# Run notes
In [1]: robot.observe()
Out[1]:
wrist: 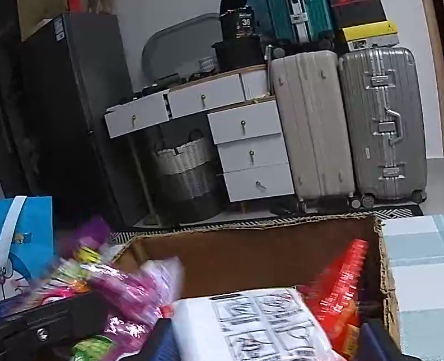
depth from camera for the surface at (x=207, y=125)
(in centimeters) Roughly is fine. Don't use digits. Two hundred forty-four centimetres
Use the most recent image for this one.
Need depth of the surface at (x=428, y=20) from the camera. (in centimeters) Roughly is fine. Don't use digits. Two hundred ten centimetres
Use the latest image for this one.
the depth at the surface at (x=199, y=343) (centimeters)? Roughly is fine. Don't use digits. Eleven centimetres
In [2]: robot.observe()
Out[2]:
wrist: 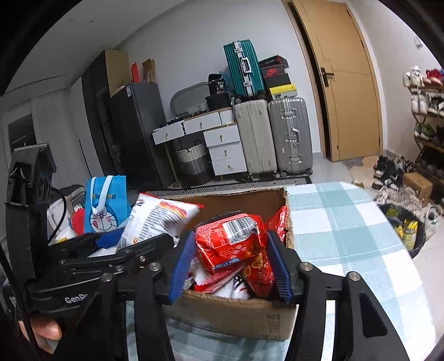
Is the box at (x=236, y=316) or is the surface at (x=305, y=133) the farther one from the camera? The surface at (x=305, y=133)
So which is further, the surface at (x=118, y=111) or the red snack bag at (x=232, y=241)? The surface at (x=118, y=111)
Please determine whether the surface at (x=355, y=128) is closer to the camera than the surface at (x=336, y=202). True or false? False
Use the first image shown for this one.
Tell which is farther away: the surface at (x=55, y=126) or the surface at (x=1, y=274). The surface at (x=55, y=126)
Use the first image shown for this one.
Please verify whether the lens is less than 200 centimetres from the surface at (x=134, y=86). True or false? False
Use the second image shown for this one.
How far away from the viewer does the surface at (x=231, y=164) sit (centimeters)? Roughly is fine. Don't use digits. Two hundred twenty-two centimetres
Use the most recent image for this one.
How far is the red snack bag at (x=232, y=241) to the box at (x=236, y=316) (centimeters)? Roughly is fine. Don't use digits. Seven centimetres
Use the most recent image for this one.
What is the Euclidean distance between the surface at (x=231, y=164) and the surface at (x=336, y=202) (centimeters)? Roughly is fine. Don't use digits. One hundred ninety-two centimetres
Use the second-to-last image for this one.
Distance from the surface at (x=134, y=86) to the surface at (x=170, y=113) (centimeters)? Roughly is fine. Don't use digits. Ninety-three centimetres
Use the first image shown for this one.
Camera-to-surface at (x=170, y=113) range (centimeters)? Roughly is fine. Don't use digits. Two hundred twenty-seven centimetres
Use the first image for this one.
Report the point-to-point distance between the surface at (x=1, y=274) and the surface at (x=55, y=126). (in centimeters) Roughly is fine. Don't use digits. Two hundred twenty-eight centimetres
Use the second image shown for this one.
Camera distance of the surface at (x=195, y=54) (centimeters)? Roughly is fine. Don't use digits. Two hundred nine centimetres
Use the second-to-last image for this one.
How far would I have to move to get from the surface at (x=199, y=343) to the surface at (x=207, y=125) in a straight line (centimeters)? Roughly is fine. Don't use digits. Two hundred thirty-eight centimetres
